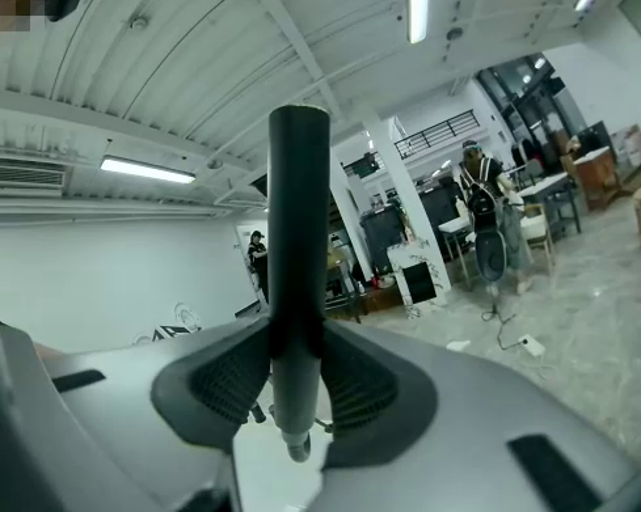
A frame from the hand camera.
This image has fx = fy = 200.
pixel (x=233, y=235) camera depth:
171 inches.
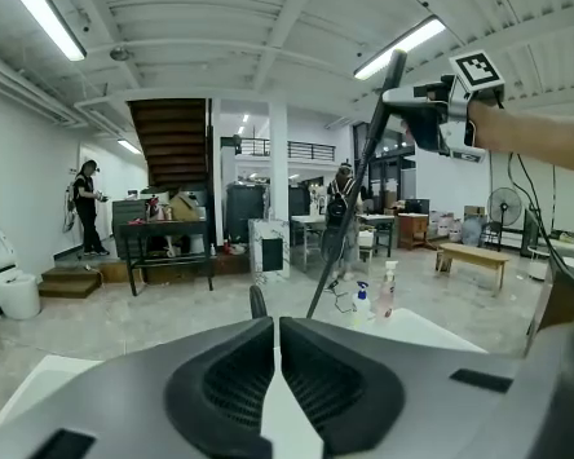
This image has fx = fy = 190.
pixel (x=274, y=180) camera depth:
107 inches.
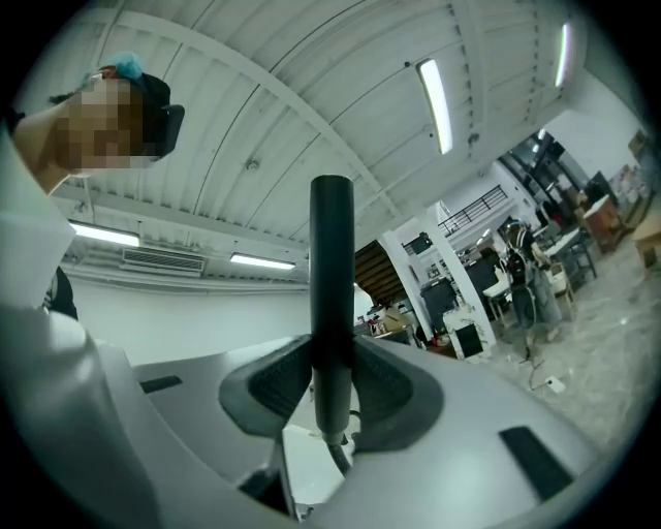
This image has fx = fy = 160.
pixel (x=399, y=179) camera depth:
72 inches.
